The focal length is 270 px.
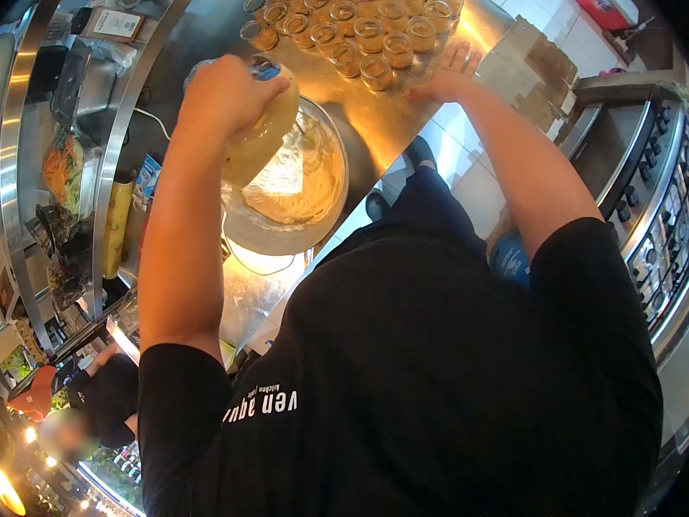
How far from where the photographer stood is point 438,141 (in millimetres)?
1143

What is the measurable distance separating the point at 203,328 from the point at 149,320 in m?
0.07

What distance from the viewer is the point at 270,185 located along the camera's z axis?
548 mm

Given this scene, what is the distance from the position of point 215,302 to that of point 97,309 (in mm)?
780

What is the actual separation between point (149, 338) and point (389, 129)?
0.55 meters

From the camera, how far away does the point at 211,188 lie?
0.823ft

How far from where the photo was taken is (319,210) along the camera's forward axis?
0.55 m

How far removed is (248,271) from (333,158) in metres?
0.39

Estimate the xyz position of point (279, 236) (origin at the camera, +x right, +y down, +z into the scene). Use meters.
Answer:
(-0.139, -0.048, 0.560)

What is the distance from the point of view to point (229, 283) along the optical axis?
0.72 meters

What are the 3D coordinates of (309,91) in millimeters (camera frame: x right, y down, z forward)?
(-71, -362, 490)

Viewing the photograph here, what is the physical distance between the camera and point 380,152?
1.723 feet

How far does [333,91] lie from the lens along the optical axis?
19.03 inches

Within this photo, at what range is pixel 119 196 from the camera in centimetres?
60.7

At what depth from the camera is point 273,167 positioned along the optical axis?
0.53 metres

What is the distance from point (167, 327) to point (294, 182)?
1.252ft

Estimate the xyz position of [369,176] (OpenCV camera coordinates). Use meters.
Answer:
(0.056, -0.179, 0.560)

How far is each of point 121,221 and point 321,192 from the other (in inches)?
28.35
